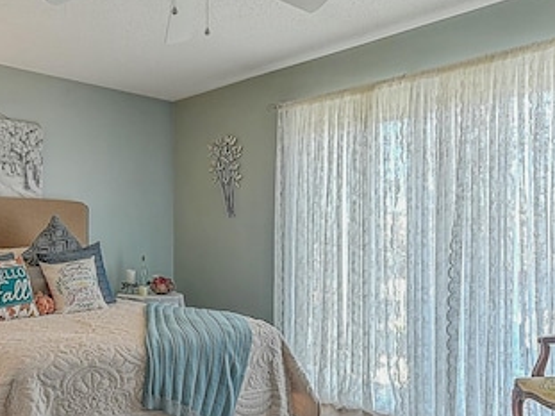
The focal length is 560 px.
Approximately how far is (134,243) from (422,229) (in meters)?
2.76

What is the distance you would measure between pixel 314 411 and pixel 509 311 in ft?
4.14

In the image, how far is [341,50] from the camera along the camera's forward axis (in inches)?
175

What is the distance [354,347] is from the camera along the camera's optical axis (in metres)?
4.15

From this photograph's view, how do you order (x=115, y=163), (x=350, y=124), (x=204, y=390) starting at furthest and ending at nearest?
(x=115, y=163) > (x=350, y=124) > (x=204, y=390)

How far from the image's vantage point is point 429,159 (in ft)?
12.7

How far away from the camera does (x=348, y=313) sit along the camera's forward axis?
420cm

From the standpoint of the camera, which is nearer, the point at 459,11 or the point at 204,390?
the point at 204,390

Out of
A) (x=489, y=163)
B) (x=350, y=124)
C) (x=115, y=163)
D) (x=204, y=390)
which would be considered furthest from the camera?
(x=115, y=163)

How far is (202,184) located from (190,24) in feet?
7.93

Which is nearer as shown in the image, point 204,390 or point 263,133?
point 204,390

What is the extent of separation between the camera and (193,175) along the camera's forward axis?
18.0ft

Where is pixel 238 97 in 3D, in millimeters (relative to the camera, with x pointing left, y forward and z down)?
(382, 5146, -995)

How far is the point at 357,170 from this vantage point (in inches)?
166

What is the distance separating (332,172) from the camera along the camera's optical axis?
436cm

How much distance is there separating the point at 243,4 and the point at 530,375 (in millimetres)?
2686

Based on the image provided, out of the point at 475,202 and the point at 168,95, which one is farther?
the point at 168,95

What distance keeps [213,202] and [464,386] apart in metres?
2.70

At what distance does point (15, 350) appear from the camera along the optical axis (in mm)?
2169

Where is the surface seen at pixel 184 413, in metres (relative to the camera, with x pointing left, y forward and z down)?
(0.44, 2.52, 0.96)

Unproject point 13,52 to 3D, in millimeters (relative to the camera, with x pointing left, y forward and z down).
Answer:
(2015, 4052, -1189)

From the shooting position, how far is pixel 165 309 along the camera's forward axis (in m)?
3.27

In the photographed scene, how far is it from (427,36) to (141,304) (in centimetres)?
266
